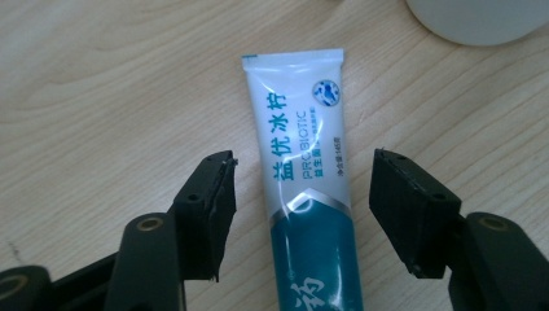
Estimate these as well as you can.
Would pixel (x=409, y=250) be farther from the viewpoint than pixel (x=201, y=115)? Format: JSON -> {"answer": false}
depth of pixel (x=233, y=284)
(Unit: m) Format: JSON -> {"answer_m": 0.132}
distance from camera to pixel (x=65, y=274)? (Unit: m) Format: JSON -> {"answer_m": 0.140}
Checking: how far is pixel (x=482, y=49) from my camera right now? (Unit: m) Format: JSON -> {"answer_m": 0.129}
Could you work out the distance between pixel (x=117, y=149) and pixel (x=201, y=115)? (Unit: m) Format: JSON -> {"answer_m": 0.047}
